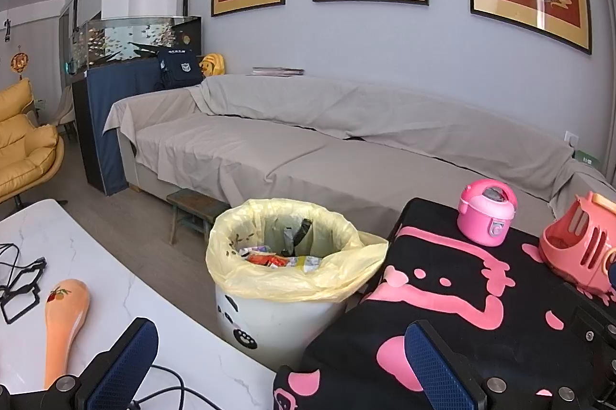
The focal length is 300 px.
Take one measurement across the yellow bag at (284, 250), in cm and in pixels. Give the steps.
Real size ≈ 25.9 cm
Edge pixels: (209, 241), (381, 262)
Size in the image = √((381 − 209)² + (262 − 241)²) = 173 px
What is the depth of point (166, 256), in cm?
124.6
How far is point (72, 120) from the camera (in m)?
3.014
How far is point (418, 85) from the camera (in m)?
1.273
